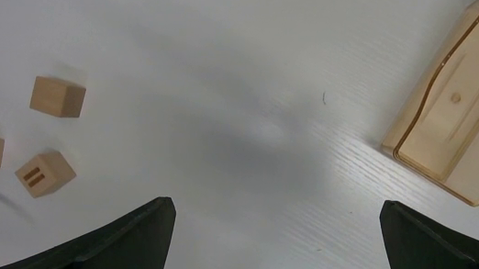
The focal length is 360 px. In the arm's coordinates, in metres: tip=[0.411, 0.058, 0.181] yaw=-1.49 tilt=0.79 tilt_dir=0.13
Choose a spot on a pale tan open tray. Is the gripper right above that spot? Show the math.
Pale tan open tray: at (467, 126)
Going straight down, the gripper lands at: (284, 167)
Gap right in the picture ≈ 0.170 m
Gap up in the picture ≈ 0.039 m
Picture right, in the arm's axes = (cos(yaw), sin(yaw)) = (cos(-1.49), sin(-1.49)) = (0.081, -0.997)
Picture up, in the arm's axes = (-sin(yaw), cos(yaw)) = (0.997, 0.081)
Move = gap right × picture right + gap up × picture up = 0.170 × (0.081, -0.997) + 0.039 × (0.997, 0.081) = (0.053, -0.166) m
Target = tip + move = (0.411, 0.058) + (0.053, -0.166) = (0.464, -0.108) m
Length of the move = √(0.053² + (-0.166)²) = 0.174 m
Lined up (within 0.02 m)? 0.174 ≥ 0.02, so no
